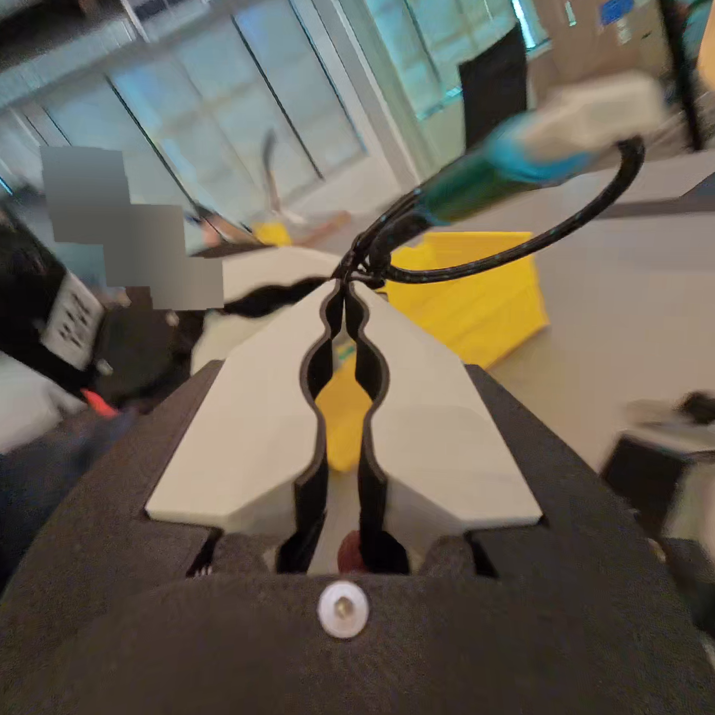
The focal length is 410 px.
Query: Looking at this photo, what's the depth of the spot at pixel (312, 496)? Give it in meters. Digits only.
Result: 0.075
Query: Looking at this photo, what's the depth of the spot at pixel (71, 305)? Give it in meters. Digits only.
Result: 0.188
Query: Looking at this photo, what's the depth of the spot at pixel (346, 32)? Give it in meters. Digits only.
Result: 4.394
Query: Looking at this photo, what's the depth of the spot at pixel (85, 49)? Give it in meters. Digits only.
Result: 3.358
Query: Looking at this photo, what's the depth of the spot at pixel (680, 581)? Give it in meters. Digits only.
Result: 0.184
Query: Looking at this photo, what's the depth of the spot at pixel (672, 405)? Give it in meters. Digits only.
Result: 0.301
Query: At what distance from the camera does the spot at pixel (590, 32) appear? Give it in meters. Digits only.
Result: 2.963
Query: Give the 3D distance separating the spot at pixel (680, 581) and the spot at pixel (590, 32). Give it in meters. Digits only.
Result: 4.090
